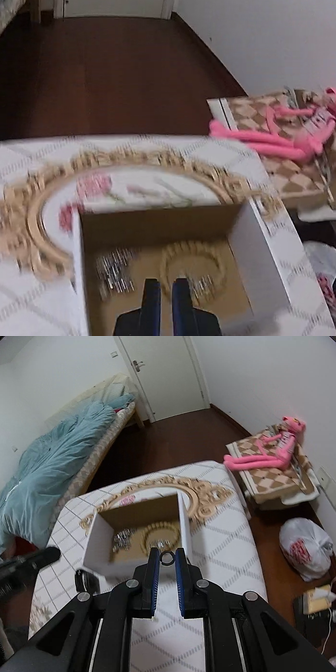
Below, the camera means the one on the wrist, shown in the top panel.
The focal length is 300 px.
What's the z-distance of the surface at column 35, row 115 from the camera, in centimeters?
Estimated at 113.6 centimeters.
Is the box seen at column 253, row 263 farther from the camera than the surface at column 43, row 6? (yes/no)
No.
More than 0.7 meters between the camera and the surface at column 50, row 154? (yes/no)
No.
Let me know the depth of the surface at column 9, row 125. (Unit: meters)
It's 1.068 meters away.
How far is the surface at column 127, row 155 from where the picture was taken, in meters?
Its depth is about 0.415 meters.
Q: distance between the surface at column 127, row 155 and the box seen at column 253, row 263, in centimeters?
Somewhere around 22.5 centimeters.
